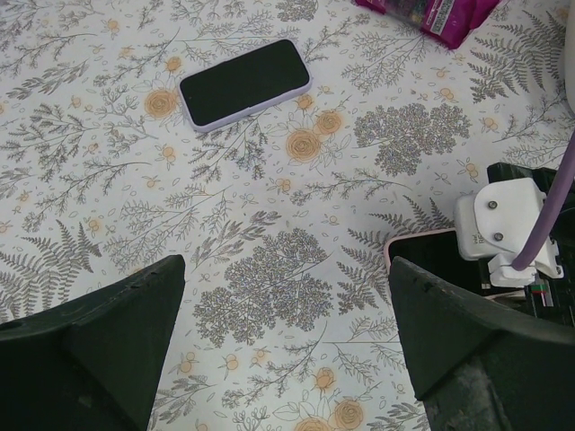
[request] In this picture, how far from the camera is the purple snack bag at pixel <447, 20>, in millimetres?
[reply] roughly 389 mm
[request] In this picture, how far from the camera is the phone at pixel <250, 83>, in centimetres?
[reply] roughly 41.1 cm
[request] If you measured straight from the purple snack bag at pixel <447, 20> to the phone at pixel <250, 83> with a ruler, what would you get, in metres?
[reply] roughly 0.234 m
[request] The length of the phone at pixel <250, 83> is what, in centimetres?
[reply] roughly 14.6 cm
